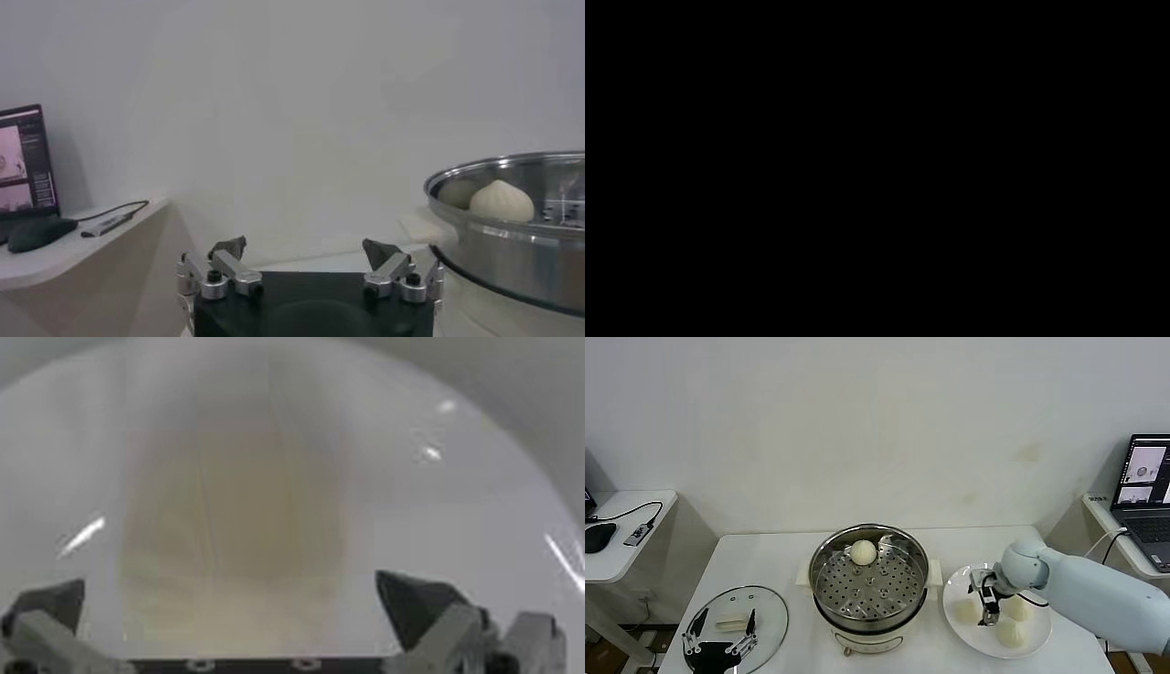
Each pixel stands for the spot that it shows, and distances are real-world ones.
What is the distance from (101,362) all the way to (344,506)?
10.8 centimetres

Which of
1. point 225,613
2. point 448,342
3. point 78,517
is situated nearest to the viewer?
point 78,517

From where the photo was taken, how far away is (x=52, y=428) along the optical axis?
22.7 centimetres

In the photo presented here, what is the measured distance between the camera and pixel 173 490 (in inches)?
10.03

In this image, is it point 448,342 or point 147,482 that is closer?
point 147,482

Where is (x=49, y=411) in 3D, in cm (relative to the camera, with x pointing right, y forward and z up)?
(-7.7, 22.4, 3.0)

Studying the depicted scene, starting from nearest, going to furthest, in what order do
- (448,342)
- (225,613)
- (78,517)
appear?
(78,517)
(225,613)
(448,342)

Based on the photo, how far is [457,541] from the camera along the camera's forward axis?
29.4 cm

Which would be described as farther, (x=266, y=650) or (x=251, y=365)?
(x=266, y=650)

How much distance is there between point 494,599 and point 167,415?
0.489 ft

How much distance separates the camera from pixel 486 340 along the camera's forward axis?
303 mm

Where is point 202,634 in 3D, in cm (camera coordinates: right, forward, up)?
(-3.3, 26.8, -4.6)

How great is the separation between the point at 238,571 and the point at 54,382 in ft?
0.315

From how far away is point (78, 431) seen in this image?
0.231m

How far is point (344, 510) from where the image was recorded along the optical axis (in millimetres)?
281

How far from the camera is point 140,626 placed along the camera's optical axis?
0.260 m

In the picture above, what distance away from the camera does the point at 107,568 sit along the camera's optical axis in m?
0.253

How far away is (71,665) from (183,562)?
0.108m

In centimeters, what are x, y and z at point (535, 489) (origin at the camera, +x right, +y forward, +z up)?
(9.0, 29.0, 0.7)

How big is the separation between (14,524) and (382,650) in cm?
14.6

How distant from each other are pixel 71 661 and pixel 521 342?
231mm

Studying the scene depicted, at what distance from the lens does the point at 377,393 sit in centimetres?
26.6
